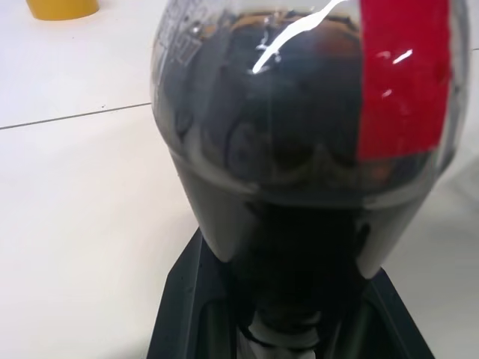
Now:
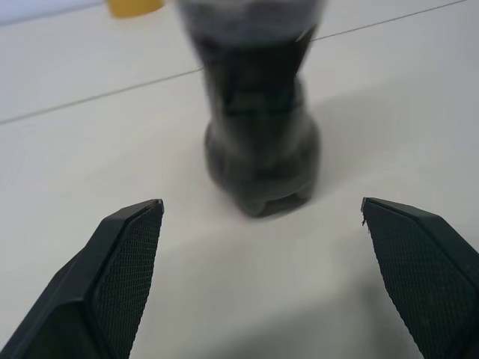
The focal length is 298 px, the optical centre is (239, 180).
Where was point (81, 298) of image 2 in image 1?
on the gripper
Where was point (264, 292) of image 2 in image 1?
out of view
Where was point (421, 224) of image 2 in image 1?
on the gripper
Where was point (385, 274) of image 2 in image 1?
on the gripper
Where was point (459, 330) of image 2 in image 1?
on the gripper
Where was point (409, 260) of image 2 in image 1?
on the gripper
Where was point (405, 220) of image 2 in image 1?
on the gripper
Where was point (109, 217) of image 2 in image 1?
on the gripper
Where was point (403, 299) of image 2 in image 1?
on the gripper
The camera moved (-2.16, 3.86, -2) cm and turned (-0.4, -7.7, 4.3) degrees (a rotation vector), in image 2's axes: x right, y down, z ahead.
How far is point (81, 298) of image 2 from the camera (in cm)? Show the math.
Match in image 1: it moves with the camera, so can't triangulate
Depth ≈ 5.6 cm
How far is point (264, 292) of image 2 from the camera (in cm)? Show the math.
Match in image 1: out of view, so can't triangulate
Depth ≈ 12.0 cm
